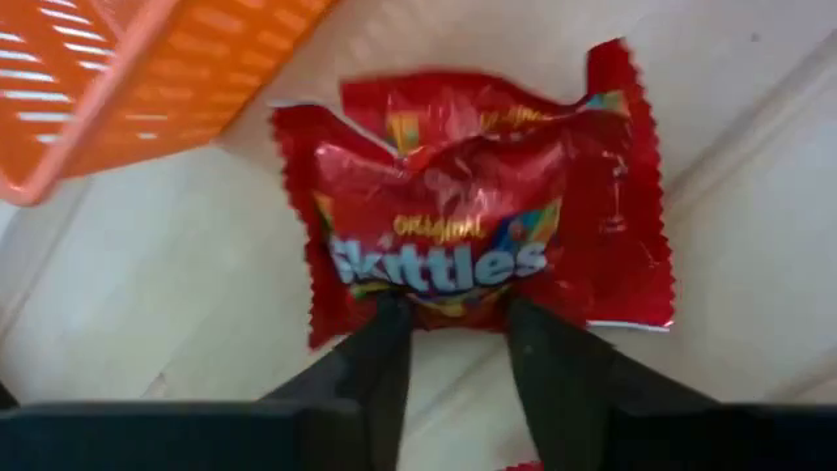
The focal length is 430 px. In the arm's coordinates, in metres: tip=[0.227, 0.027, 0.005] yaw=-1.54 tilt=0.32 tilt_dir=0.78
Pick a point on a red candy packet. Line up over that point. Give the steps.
Red candy packet: pixel (475, 191)
Spot straight below the gripper: (461, 313)
Offset right in the image ≈ 0.005 m
Offset up in the image ≈ 0.031 m
Image right, in the arm's axes = (cos(yaw), sin(yaw)) = (cos(-1.54), sin(-1.54)) = (0.031, -1.000)
Image up, in the arm's axes = (-sin(yaw), cos(yaw)) = (1.000, 0.031)
Move = offset right × image right + offset up × image up = 0.005 × (0.031, -1.000) + 0.031 × (1.000, 0.031) = (0.031, -0.004) m
Goal = tip + move = (0.227, 0.027) + (0.031, -0.004) = (0.258, 0.023) m
Distance to move = √(0.031² + (-0.004)²) = 0.031 m
Already lined up (within 0.02 m)? 0.031 ≥ 0.02, so no
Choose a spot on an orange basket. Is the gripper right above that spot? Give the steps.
Orange basket: pixel (132, 73)
Spot straight below the gripper: (461, 313)
Offset right in the image ≈ -0.058 m
Offset up in the image ≈ 0.054 m
Image right, in the arm's axes = (cos(yaw), sin(yaw)) = (cos(-1.54), sin(-1.54)) = (0.031, -1.000)
Image up, in the arm's axes = (-sin(yaw), cos(yaw)) = (1.000, 0.031)
Move = offset right × image right + offset up × image up = -0.058 × (0.031, -1.000) + 0.054 × (1.000, 0.031) = (0.052, 0.060) m
Goal = tip + move = (0.227, 0.027) + (0.052, 0.060) = (0.279, 0.087) m
Distance to move = √(0.052² + 0.060²) = 0.079 m
Lined up (within 0.02 m)? 0.079 ≥ 0.02, so no
